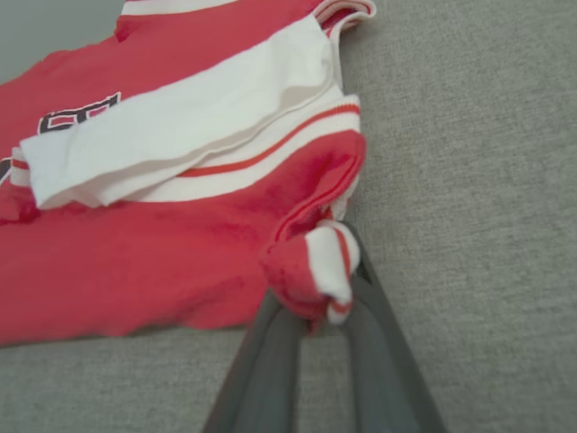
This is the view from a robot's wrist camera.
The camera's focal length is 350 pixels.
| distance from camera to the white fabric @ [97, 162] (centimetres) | 13 |
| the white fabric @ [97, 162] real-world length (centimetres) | 12 |
